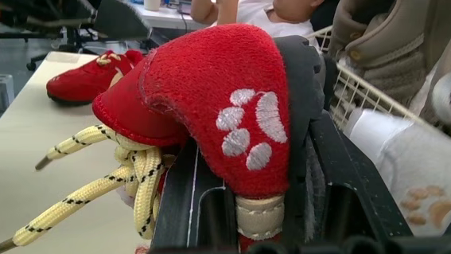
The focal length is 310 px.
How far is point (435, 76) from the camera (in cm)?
16.1
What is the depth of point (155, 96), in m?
0.069
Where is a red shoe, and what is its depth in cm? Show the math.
Position in the image: (77, 86)
Edges: (52, 99), (142, 55)
Size in pixels = √((142 − 52)² + (99 − 55)²) = 100 px
True size ≈ 16.4 cm
Depth = focal length × true size ÷ size in pixels = 310 × 16.4 ÷ 100 = 50.8 cm
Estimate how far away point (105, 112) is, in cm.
9.2
